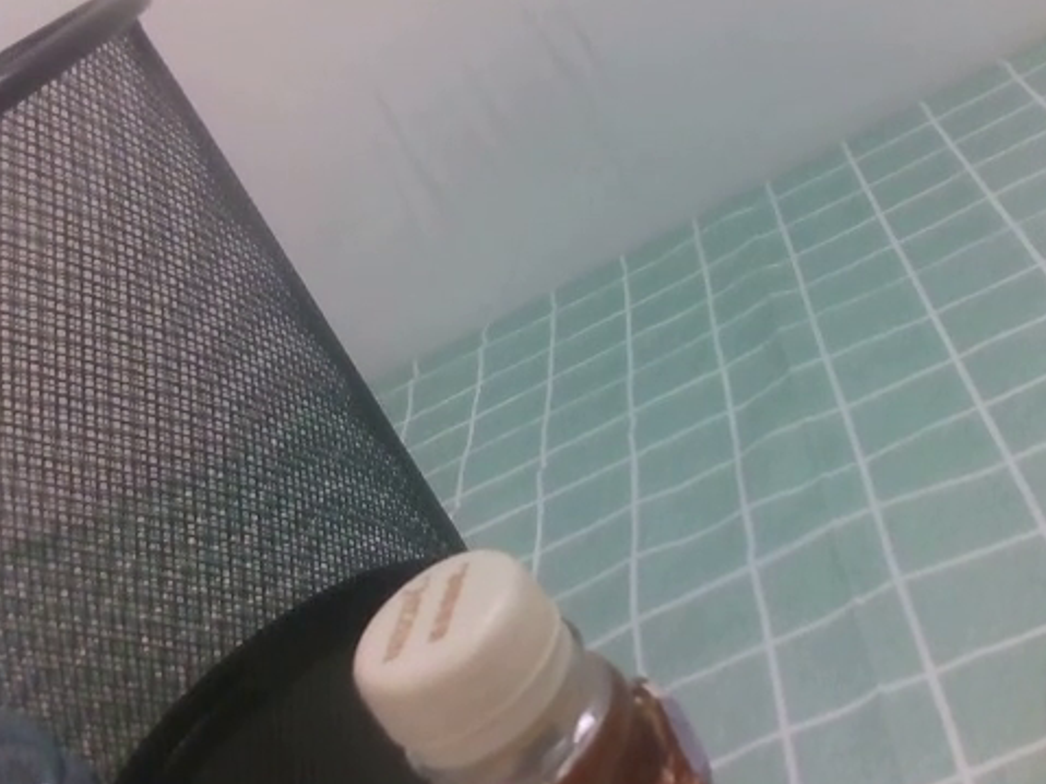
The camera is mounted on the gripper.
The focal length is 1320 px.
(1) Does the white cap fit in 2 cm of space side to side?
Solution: No.
